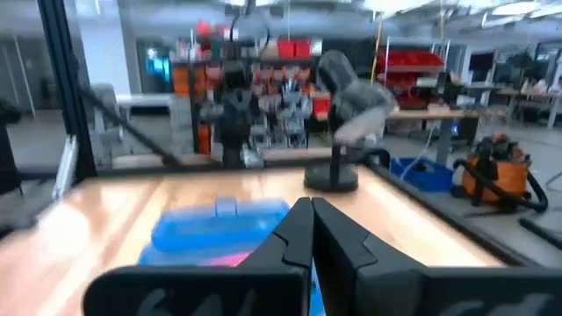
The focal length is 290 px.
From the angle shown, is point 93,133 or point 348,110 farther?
point 93,133

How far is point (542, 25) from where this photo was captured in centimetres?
416.4

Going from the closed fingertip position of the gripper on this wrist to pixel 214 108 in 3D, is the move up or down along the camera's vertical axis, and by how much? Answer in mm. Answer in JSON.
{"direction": "up", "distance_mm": 124}

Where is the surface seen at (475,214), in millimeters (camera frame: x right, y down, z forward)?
(1543, 440, 2254)

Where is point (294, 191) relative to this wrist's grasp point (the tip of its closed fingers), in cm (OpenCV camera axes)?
(1.6, 5.2, 51.5)

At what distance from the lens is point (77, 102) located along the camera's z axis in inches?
24.67

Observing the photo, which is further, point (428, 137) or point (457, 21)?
point (457, 21)

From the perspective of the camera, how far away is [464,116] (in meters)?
2.676

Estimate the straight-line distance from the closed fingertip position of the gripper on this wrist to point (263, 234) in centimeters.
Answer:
31.5

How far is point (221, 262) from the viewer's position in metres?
0.369

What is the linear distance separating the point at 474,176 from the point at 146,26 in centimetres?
455.2

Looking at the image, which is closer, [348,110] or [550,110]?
[348,110]

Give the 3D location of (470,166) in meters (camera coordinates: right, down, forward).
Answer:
(1.589, 0.057, 2.389)

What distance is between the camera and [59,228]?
467 millimetres

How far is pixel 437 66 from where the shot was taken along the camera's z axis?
3860mm

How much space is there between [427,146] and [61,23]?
3.923 metres

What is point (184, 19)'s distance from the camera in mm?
4236

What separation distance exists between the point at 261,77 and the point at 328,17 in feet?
9.303

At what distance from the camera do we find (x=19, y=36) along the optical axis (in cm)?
393.2

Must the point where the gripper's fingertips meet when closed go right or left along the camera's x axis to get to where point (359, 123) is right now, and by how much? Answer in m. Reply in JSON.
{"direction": "right", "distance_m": 0.117}

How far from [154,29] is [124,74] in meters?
0.799

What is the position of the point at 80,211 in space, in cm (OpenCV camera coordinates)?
(-37.6, 9.6, 52.5)

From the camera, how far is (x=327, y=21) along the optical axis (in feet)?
14.499

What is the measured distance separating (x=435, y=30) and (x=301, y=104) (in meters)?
3.588

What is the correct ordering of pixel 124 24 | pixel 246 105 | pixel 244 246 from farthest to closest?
pixel 124 24
pixel 246 105
pixel 244 246

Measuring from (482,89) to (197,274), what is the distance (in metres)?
4.596

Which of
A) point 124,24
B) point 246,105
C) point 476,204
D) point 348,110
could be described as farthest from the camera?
point 124,24
